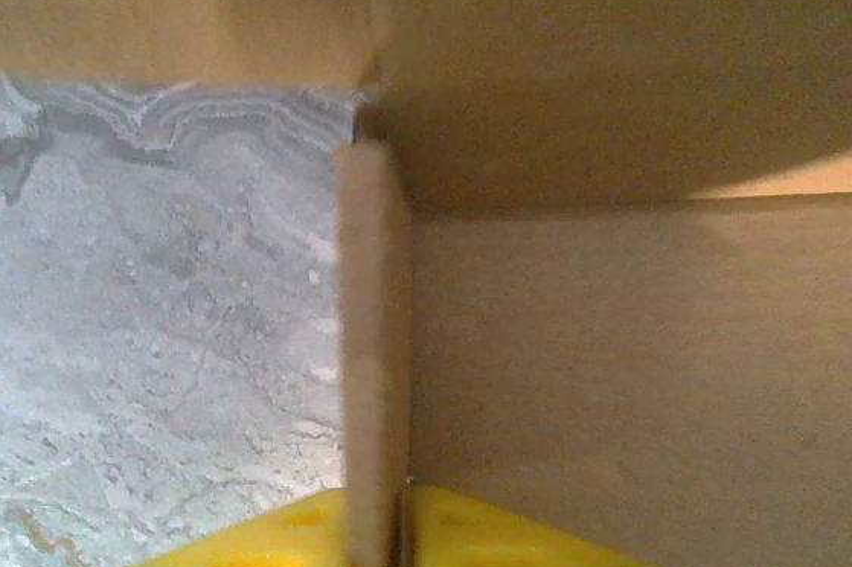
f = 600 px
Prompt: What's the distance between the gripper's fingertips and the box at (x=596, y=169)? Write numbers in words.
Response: Six centimetres.

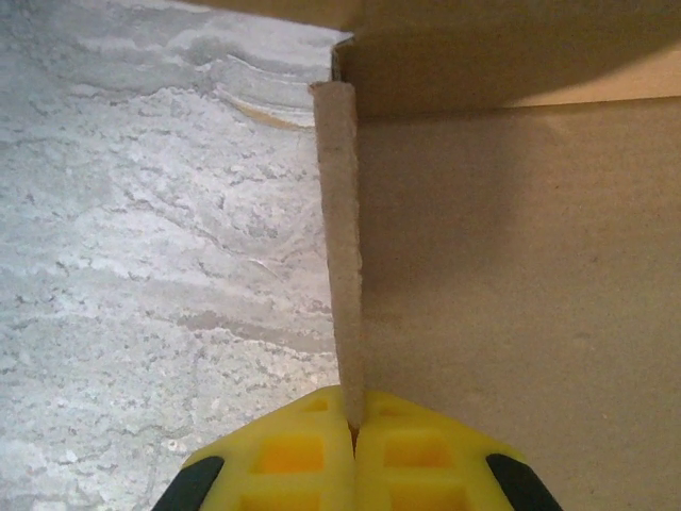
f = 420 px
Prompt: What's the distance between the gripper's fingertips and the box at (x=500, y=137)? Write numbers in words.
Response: Eight centimetres.

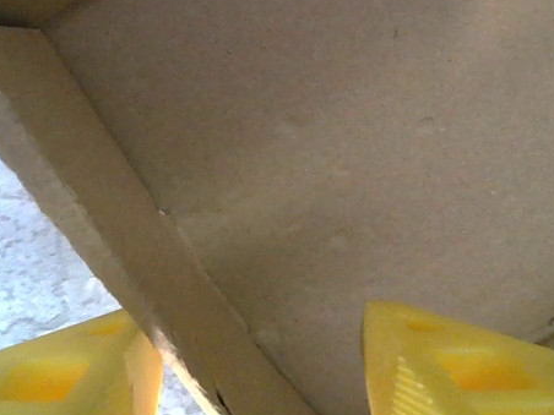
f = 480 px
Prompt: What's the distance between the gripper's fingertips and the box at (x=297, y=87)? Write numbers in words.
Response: Five centimetres.

